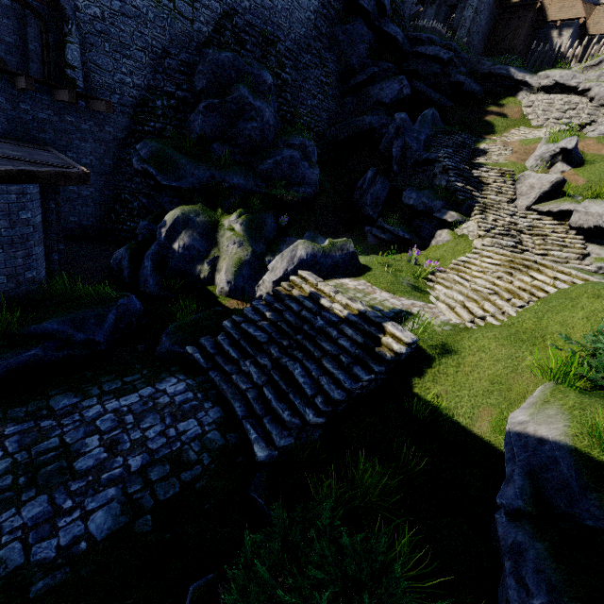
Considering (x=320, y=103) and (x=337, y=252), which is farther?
(x=320, y=103)

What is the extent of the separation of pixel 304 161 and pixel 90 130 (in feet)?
34.5

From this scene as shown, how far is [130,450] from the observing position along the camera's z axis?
510 cm

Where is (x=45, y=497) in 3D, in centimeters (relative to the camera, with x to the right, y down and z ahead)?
(-367, 281, 433)

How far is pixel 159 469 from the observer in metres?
4.93

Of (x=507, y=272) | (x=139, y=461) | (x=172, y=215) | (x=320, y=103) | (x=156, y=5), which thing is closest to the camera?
(x=139, y=461)

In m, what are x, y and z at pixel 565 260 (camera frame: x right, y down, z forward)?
(9.76, -1.52, 11.18)

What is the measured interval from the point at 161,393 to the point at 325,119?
22871 millimetres

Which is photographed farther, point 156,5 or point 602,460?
point 156,5

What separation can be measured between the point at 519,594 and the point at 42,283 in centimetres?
1111

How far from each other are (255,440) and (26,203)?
300 inches

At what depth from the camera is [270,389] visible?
6.27m

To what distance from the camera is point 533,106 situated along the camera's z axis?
74.6 ft

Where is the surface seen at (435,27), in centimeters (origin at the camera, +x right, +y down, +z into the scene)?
(1104, -2267, 2497)

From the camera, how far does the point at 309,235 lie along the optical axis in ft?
51.5

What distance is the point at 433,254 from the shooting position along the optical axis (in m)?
13.4

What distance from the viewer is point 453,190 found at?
14719mm

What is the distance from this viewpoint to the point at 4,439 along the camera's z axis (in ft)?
16.4

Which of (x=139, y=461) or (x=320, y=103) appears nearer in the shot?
(x=139, y=461)

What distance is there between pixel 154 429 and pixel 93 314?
3647mm

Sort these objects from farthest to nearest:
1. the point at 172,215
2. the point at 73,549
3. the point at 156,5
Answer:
the point at 156,5
the point at 172,215
the point at 73,549

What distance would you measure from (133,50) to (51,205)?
10822 mm

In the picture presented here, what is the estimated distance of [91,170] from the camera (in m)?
14.8
